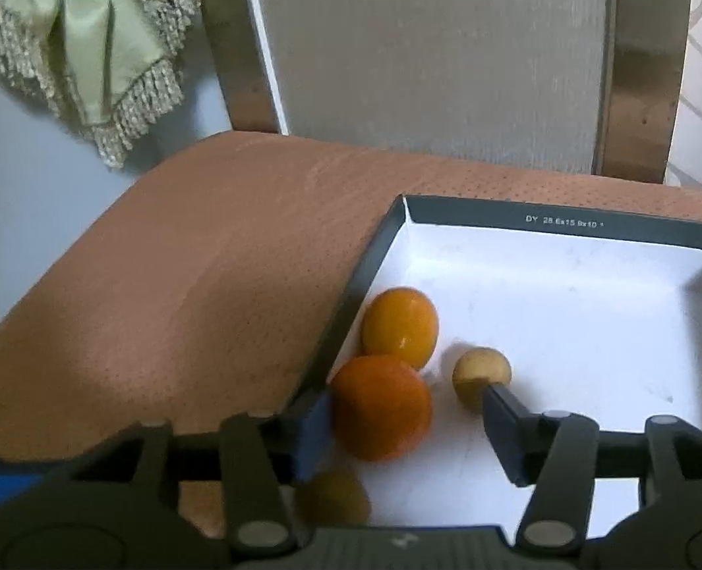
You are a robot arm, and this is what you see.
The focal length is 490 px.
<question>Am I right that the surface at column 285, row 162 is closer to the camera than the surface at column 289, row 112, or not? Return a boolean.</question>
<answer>true</answer>
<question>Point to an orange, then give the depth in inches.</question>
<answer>column 381, row 416, 6 in</answer>
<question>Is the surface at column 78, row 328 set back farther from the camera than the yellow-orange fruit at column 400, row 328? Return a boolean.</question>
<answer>true</answer>
